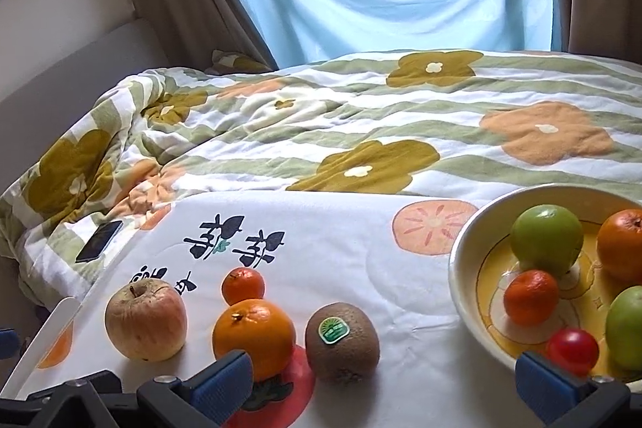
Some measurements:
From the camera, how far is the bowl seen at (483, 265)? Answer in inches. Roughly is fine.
13 in
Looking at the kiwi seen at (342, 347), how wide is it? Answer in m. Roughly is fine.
0.05 m
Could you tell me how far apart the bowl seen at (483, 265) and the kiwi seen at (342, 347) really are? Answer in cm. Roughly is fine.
13 cm
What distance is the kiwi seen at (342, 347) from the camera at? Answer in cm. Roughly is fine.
25 cm
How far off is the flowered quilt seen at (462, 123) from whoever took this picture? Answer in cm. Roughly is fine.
87 cm
